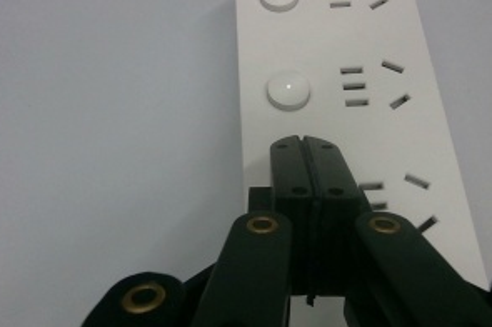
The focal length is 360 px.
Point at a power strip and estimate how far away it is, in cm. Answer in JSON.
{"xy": [337, 74], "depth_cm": 12.5}
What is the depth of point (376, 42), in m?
0.129
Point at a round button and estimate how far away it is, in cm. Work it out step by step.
Position in the image: (289, 85)
Edge pixels: (267, 91), (309, 91)
Size in the image = 309 − 267 = 42 px
Physical size ≈ 1.4 cm
Depth = focal length × physical size / size in the image = 360 × 1.4 / 42 = 12.0 cm
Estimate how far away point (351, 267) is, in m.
0.079
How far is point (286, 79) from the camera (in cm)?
12.2
